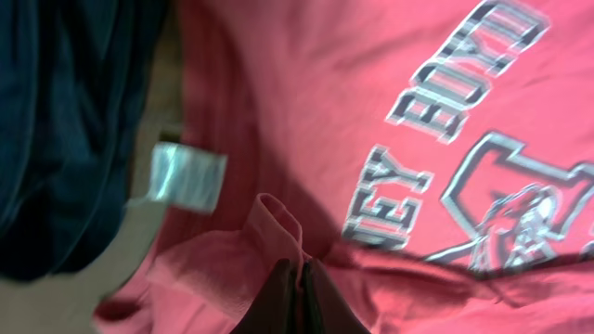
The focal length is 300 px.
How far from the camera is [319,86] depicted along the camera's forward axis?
16.1cm

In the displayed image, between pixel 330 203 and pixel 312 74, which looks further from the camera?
pixel 330 203

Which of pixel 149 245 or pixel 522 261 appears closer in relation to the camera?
pixel 149 245

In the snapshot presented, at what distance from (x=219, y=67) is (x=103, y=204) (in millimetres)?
88

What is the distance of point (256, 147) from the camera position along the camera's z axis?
165 millimetres

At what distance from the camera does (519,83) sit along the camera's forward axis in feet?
0.582

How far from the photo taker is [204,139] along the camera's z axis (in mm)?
160

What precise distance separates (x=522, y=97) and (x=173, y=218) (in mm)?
218

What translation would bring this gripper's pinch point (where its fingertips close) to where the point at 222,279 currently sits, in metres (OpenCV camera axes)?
(-0.040, 0.026, 0.063)

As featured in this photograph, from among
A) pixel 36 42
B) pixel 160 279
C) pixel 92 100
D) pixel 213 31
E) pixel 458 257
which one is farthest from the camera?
pixel 458 257

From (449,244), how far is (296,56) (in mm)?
156

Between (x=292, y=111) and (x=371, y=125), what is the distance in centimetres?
4.6

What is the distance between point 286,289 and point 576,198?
0.778ft

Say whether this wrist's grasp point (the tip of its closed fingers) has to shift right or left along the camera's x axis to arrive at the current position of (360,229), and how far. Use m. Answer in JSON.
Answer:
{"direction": "right", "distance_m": 0.039}

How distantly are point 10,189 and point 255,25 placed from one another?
0.120 m

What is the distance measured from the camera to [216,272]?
0.530 feet

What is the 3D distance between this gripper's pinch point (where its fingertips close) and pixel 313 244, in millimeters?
91

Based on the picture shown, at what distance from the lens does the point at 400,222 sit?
19.1 centimetres

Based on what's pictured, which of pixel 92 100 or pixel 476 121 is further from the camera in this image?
pixel 476 121

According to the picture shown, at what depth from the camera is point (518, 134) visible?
0.612 ft

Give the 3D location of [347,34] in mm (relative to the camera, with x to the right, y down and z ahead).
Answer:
(25, -69, 156)

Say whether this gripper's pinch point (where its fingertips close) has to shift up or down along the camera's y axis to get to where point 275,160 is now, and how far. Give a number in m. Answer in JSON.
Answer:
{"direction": "up", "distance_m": 0.038}

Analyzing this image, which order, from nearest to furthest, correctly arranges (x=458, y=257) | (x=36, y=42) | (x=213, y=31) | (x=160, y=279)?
(x=36, y=42) → (x=213, y=31) → (x=160, y=279) → (x=458, y=257)

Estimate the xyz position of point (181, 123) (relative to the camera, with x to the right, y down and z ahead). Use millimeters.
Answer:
(-61, -23, 157)

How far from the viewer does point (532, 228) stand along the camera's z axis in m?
0.208

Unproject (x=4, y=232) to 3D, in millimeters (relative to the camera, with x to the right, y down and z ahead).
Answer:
(-110, 24, 112)

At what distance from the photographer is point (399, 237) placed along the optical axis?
19.4 centimetres
